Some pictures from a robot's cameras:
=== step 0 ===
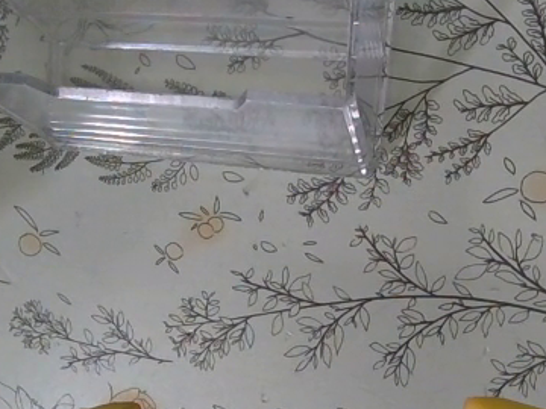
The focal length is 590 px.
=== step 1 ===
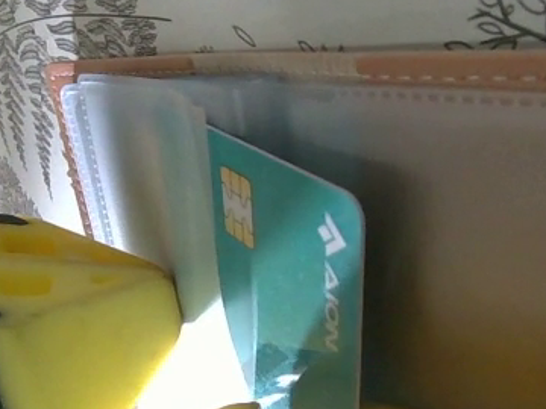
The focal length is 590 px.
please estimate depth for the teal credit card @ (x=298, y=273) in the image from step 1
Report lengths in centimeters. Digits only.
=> 7.7
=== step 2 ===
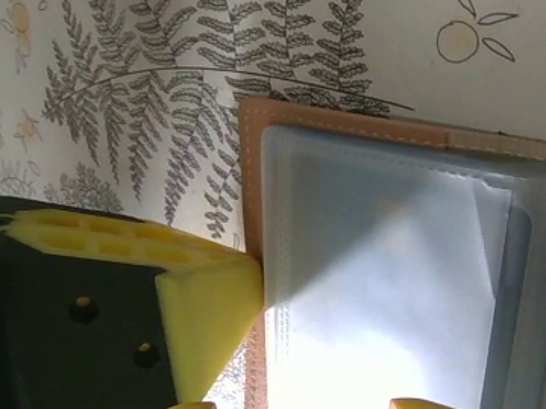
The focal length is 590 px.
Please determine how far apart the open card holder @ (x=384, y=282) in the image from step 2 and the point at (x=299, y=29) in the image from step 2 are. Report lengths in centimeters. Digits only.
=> 6.0
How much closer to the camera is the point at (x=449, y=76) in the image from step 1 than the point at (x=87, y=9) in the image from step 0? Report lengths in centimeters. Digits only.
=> 11.7
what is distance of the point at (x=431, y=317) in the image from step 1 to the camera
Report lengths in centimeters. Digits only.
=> 8.2
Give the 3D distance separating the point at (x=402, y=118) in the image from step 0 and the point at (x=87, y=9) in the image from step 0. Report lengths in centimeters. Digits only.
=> 10.3
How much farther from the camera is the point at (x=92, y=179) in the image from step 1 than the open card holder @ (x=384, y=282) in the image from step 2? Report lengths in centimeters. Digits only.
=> 2.1
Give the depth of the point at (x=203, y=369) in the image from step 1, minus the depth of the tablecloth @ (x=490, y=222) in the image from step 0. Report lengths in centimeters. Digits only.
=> -3.0
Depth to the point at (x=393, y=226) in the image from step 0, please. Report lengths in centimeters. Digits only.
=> 16.8
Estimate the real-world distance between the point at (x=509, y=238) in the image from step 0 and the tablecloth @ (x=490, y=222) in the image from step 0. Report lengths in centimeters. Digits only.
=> 0.7
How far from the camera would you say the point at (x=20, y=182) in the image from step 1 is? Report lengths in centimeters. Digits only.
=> 21.1
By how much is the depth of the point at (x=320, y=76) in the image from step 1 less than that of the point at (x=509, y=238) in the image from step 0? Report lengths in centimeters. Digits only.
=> 7.6
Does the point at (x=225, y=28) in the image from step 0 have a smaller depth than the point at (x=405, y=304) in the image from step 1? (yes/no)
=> No.
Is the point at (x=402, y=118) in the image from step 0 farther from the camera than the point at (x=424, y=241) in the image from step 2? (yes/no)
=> Yes.
